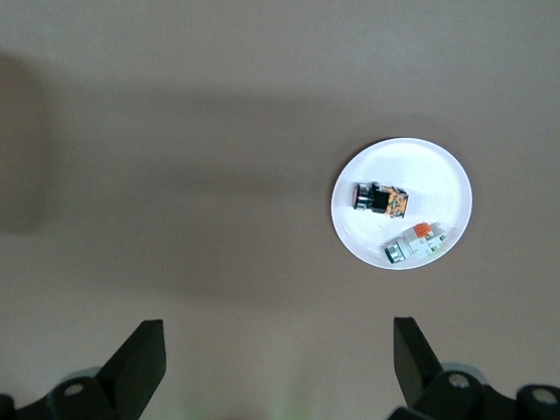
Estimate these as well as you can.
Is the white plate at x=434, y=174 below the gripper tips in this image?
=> No.
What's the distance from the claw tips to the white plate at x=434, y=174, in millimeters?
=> The white plate at x=434, y=174 is 396 mm away.
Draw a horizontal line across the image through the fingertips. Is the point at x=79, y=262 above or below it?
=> The point at x=79, y=262 appears above the fingertips in the image.
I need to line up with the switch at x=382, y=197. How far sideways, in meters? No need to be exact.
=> Around 0.11 m right.
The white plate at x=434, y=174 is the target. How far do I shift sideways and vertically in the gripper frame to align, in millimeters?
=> It's 184 mm right and 31 mm up in the gripper's frame.
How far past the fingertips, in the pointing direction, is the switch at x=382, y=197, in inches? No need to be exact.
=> Roughly 13 in ahead of the tips.
